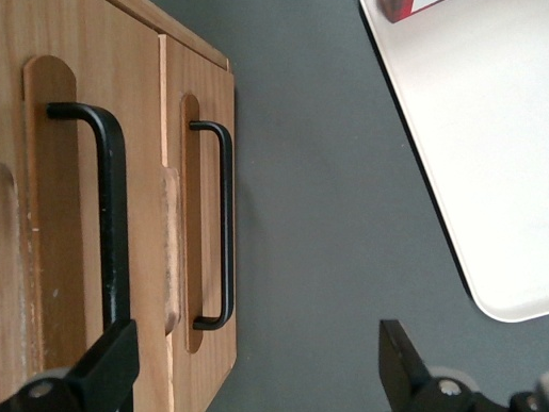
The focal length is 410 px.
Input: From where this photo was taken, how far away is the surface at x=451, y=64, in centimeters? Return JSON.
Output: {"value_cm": 38.8}
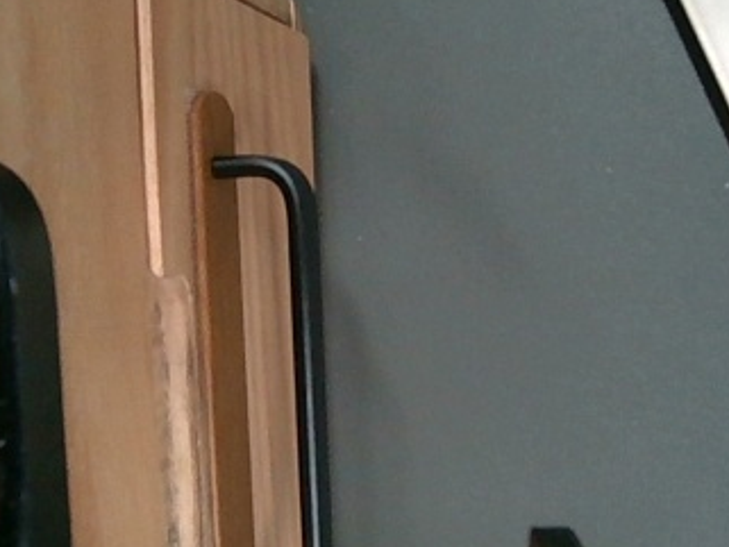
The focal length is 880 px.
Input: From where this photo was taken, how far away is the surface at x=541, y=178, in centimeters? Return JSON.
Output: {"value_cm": 38.3}
